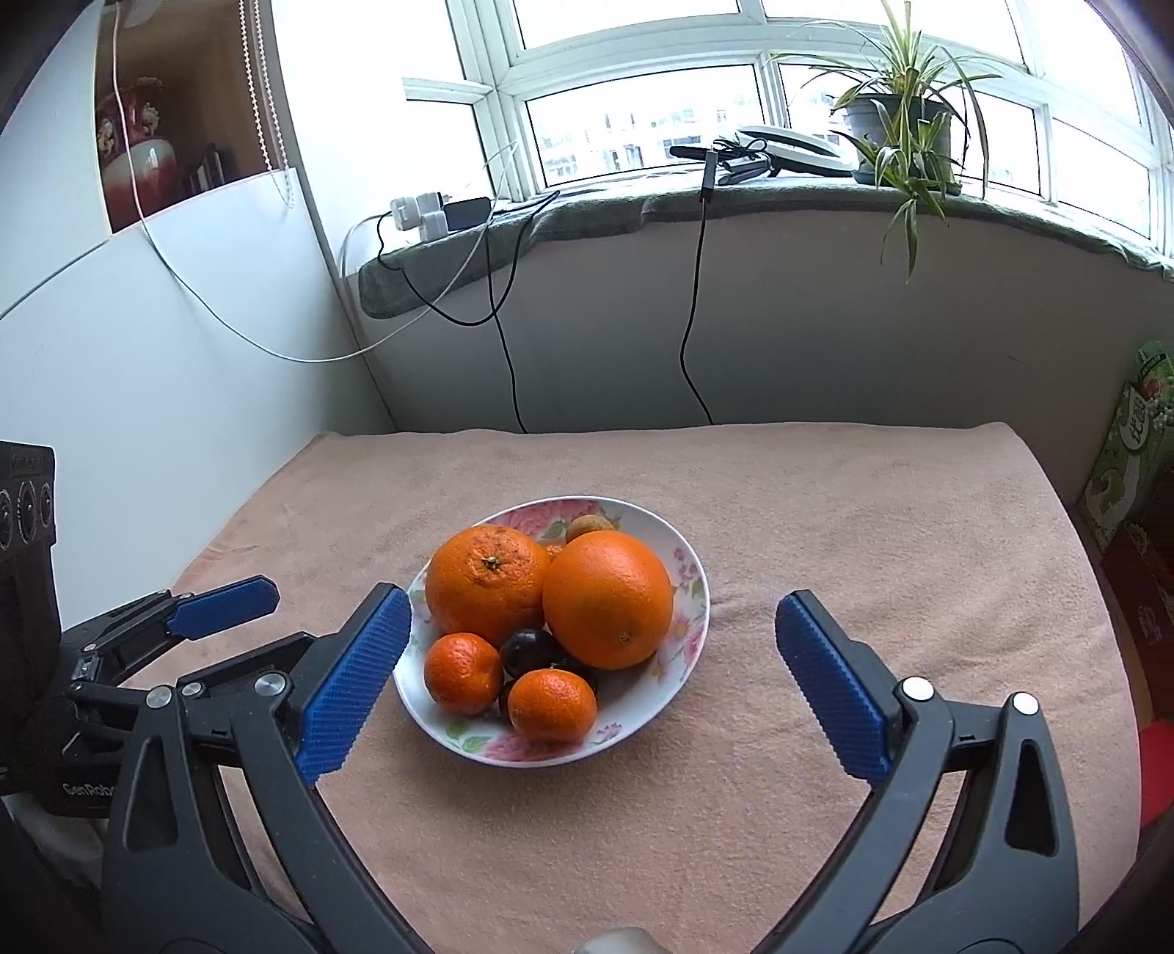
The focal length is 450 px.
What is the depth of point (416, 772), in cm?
18.7
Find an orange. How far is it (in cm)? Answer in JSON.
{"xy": [609, 591], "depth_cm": 19.1}
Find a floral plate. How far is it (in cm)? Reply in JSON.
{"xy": [637, 693], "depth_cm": 19.0}
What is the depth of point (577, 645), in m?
0.193
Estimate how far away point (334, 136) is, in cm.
48.5
